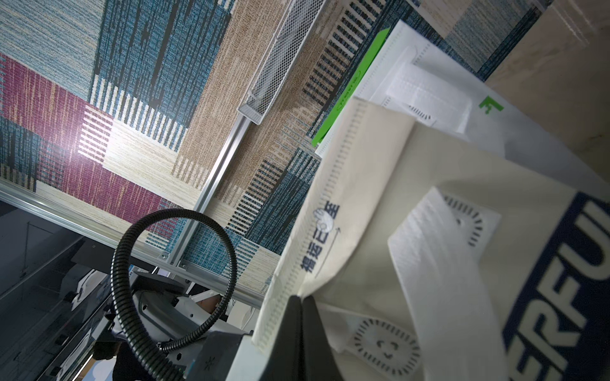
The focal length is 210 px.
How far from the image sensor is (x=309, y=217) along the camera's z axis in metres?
0.096

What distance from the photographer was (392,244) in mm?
93

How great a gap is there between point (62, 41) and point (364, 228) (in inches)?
27.67

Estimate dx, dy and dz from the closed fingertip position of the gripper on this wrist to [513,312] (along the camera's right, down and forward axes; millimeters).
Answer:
(95, 2, 1)

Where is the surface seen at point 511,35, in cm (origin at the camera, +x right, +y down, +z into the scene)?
(45.1, -30.8, 46.0)

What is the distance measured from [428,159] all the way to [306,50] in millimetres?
466

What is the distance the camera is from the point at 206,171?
22.67 inches

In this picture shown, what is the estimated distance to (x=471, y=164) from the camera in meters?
0.088

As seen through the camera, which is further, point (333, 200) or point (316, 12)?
point (316, 12)

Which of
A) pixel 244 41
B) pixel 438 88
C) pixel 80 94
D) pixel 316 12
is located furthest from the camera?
pixel 80 94

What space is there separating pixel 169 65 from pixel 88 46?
163 millimetres

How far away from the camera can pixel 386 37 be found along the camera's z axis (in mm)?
182

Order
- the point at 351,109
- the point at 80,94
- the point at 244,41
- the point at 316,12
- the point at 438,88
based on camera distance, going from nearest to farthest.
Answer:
the point at 351,109 < the point at 438,88 < the point at 316,12 < the point at 244,41 < the point at 80,94

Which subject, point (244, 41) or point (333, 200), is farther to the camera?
point (244, 41)

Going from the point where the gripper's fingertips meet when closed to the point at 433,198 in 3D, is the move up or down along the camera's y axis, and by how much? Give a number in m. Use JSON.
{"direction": "up", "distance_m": 0.047}

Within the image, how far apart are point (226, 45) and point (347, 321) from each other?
530 mm

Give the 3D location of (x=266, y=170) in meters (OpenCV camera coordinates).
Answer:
(-0.097, -0.045, 0.583)

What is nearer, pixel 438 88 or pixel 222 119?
pixel 438 88

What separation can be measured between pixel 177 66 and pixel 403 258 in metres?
0.569

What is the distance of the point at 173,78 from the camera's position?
482 mm

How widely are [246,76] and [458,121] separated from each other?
0.445m

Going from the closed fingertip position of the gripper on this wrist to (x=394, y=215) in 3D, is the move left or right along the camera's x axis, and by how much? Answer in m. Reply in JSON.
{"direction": "right", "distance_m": 0.039}

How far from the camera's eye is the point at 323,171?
3.77 inches

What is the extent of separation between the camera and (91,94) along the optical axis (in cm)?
49.1

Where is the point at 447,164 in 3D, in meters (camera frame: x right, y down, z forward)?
(0.061, -0.009, 0.089)

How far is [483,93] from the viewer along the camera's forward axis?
0.159 m

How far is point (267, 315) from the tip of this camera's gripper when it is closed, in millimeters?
18
